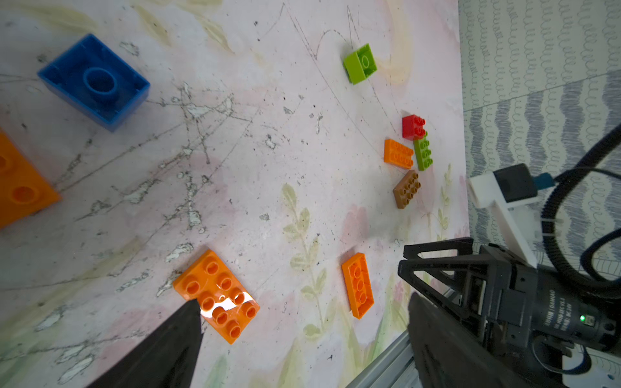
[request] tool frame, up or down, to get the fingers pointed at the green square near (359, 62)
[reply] Up.
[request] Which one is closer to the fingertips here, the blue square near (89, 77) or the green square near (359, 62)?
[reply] The blue square.
